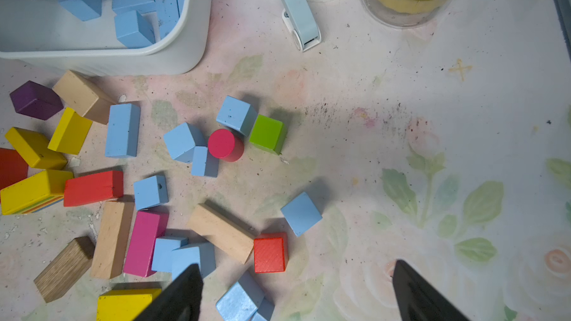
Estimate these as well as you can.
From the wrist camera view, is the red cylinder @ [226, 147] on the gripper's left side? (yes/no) yes
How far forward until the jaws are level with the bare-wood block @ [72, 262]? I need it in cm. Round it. roughly 9 centimetres
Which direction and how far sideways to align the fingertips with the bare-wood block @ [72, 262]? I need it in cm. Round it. 25 centimetres to the left
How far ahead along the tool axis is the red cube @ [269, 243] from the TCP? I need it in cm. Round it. roughly 8 centimetres
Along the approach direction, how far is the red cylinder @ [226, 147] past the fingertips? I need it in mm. roughly 141 millimetres
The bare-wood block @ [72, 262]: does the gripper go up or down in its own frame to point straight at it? down
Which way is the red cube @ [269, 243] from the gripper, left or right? left
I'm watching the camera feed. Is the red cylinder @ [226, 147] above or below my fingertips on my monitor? above
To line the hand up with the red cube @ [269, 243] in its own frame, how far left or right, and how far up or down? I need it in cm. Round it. 2 centimetres to the left / 8 centimetres down
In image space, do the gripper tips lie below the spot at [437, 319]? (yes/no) no
